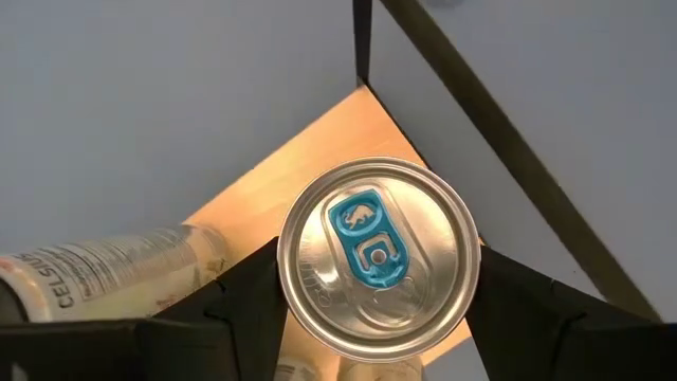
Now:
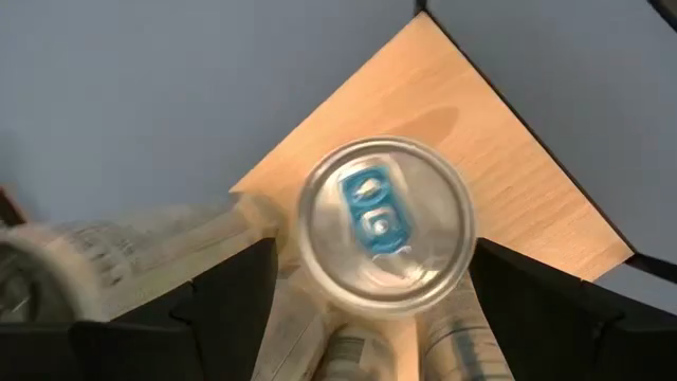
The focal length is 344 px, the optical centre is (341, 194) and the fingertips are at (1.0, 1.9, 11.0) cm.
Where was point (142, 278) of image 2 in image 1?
[91, 304]
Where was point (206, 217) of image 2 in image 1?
[158, 248]
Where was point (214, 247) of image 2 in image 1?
[162, 277]
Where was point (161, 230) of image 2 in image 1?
[115, 260]
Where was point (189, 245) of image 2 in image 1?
[139, 275]
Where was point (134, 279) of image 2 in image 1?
[84, 305]
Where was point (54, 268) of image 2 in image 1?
[17, 290]
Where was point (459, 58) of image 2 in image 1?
[391, 126]
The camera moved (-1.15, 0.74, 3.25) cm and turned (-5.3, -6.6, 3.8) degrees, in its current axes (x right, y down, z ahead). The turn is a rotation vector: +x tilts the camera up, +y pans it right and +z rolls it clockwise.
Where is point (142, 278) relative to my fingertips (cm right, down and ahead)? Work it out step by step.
Same point in image 1: (91, 304)
Lens distortion: small
With the camera's turn undone = (91, 304) rotated by (5.3, 6.6, -3.8) degrees = (158, 277)
Shift in x = 158 − 142 = 16 px
Pixels from centre = 158 − 341 = -183 px
Depth = (focal length × move right − pixels from centre × move ahead) ÷ shift = (344 × (-1.15) − (-183) × 3.25) ÷ 16 = (-395.6 − (-594.75)) ÷ 16 = 199.15 ÷ 16 = 12.4 cm
Right of the camera = (x − centre x) × depth ÷ focal length = (142 − 341) × 12.4 ÷ 344 = -7.2 cm
Down from the camera = (y − centre y) × depth ÷ focal length = (278 − 194) × 12.4 ÷ 344 = 3.0 cm
Offset = (right, down, depth) − fingertips = (-7.2, 3.0, 12.4) − (1.0, 1.9, 11.0) = (-8.2, 1.1, 1.4) cm
Between the fingers? no
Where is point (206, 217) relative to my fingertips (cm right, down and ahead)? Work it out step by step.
Same point in image 1: (158, 248)
Lens distortion: small
With the camera's turn undone = (158, 248) rotated by (5.3, 6.6, -3.8) degrees = (210, 224)
Shift in y = 224 − 217 = 7 px, too small to triangulate
Depth by eye ≈ 17.4 cm
Right of the camera = (x − centre x) × depth ÷ focal length = (206 − 341) × 17.4 ÷ 344 = -6.8 cm
Down from the camera = (y − centre y) × depth ÷ focal length = (217 − 194) × 17.4 ÷ 344 = 1.2 cm
Offset = (right, down, depth) − fingertips = (-6.8, 1.2, 17.4) − (1.0, 1.9, 11.0) = (-7.8, -0.7, 6.4) cm
Between the fingers? no
